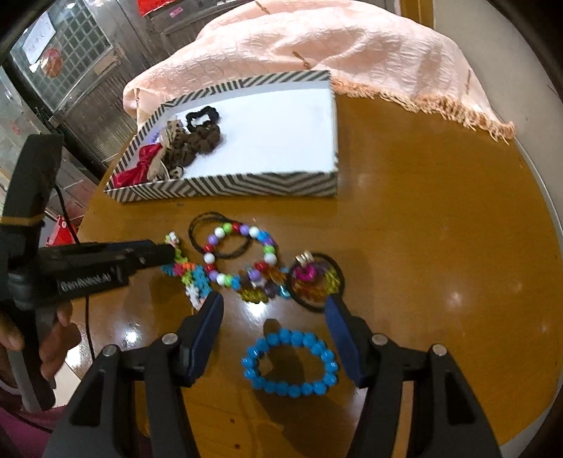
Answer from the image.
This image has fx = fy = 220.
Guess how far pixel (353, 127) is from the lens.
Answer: Its depth is about 23.3 centimetres.
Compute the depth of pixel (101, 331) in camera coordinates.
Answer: 19.4 centimetres or so.
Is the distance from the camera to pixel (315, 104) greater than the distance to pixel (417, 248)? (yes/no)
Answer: yes
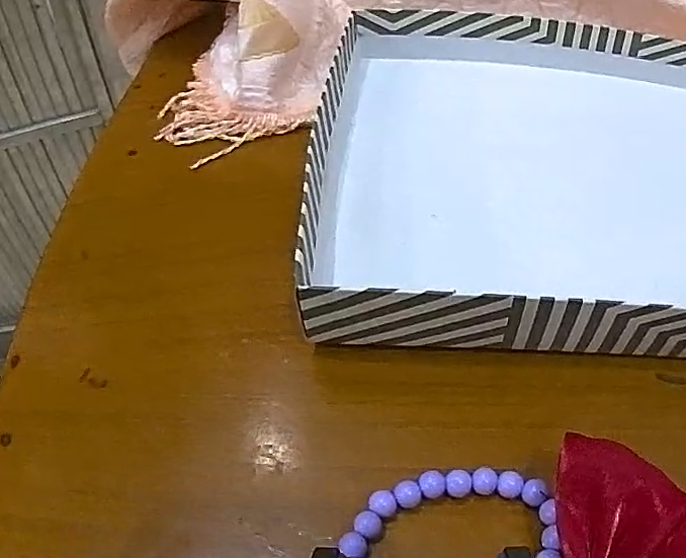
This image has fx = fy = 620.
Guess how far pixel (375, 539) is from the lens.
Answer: Its depth is about 19.6 centimetres.
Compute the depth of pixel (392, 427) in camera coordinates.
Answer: 22.4 centimetres or so.
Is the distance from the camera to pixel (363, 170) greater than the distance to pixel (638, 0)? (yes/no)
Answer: no
